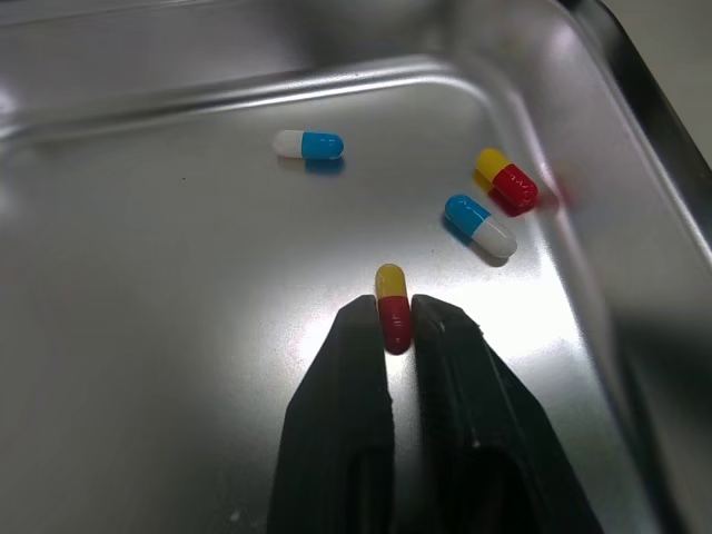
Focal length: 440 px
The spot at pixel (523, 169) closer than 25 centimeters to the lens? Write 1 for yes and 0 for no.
1
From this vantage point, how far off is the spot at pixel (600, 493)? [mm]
86 millimeters
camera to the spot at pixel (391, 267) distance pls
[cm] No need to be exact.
11 centimeters
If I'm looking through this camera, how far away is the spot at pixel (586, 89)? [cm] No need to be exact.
11 centimeters
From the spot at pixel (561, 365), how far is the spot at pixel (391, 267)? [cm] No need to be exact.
4 centimeters
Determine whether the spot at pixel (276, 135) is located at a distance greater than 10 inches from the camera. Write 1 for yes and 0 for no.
0
